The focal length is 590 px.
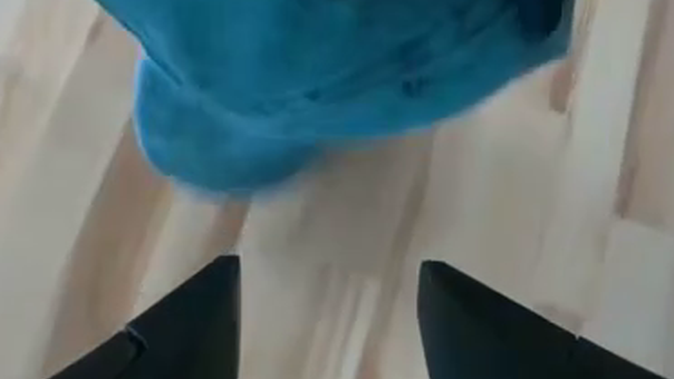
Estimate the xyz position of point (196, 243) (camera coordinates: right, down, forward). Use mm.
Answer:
(-84, 32, 342)

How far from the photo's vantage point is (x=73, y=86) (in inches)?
13.81

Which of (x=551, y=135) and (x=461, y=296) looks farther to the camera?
(x=551, y=135)

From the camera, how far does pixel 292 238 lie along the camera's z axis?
35.4 centimetres

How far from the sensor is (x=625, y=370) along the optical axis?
0.070 m

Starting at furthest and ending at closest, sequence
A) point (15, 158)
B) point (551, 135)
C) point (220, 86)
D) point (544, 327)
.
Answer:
1. point (551, 135)
2. point (15, 158)
3. point (220, 86)
4. point (544, 327)

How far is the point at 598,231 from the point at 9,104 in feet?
1.243

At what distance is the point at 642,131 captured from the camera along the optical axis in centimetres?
41.7

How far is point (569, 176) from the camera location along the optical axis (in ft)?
1.306

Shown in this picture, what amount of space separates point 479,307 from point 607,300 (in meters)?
0.334

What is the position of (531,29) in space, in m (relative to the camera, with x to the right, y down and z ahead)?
(0.059, -0.048, 0.183)

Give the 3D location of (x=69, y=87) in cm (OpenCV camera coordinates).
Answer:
(-16.5, -6.3, 35.0)

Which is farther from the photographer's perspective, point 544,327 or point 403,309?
point 403,309

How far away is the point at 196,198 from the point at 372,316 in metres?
0.126

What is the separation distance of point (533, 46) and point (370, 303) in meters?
0.203

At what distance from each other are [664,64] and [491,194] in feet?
0.558

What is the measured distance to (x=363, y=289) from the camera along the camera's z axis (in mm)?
354

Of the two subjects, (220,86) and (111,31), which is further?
(111,31)

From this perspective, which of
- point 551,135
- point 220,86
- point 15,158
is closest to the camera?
point 220,86

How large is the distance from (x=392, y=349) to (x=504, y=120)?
0.168 meters

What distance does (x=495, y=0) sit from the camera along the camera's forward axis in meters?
0.177

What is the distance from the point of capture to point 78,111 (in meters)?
0.348

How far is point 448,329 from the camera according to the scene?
0.094m
